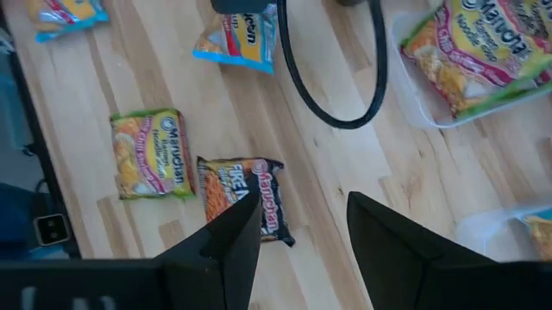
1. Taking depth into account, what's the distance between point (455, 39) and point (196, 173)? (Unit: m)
0.371
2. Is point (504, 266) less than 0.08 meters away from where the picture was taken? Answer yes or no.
Yes.
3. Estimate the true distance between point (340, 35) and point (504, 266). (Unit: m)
0.406
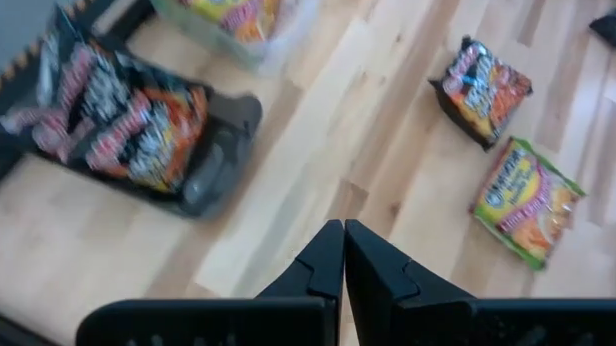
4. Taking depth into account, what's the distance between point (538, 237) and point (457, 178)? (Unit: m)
0.113
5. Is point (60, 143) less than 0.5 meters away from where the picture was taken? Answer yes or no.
Yes.
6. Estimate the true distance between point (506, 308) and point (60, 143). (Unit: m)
0.338
